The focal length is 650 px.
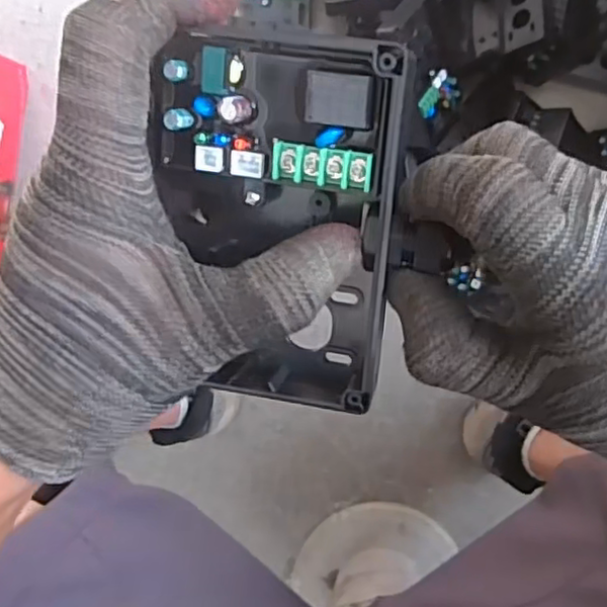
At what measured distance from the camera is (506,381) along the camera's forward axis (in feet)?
0.685

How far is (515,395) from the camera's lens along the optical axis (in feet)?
0.687

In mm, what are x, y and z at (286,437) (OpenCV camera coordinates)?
(-13, 150, 764)

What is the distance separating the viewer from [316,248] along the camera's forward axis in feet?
0.666

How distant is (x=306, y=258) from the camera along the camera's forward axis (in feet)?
0.661

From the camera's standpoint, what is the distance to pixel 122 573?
0.417 meters

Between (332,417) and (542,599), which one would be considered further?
(332,417)

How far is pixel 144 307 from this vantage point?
0.202m

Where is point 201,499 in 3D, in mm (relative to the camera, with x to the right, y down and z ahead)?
(-109, 220, 785)

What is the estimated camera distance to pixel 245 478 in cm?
77.9

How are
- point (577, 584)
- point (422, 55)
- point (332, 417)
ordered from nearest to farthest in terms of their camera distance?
point (577, 584) < point (422, 55) < point (332, 417)

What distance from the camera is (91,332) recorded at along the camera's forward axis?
20.1 cm

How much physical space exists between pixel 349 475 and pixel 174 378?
581 millimetres

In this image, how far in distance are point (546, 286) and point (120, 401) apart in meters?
0.130

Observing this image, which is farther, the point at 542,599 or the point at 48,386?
the point at 542,599

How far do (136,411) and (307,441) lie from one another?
563mm

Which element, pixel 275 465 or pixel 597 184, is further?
pixel 275 465

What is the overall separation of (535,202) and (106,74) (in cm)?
12.5

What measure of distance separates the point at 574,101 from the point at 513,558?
1.580ft

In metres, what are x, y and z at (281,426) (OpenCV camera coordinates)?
(-0.019, 0.137, 0.764)

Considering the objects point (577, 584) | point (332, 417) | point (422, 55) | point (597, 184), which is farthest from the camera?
point (332, 417)

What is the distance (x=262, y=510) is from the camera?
2.565ft

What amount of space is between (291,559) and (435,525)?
17.0cm
